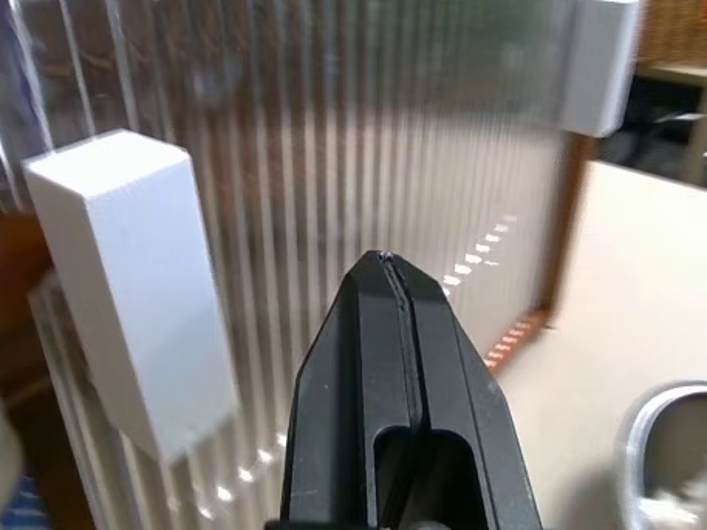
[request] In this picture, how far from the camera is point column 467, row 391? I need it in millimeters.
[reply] 76 millimeters
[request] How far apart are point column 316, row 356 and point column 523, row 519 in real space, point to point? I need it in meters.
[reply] 0.031 meters
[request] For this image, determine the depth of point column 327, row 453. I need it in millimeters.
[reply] 68 millimeters
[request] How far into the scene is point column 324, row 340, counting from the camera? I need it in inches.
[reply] 3.2 inches
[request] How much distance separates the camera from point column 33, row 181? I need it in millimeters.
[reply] 91 millimeters
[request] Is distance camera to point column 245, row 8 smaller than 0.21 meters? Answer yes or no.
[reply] Yes
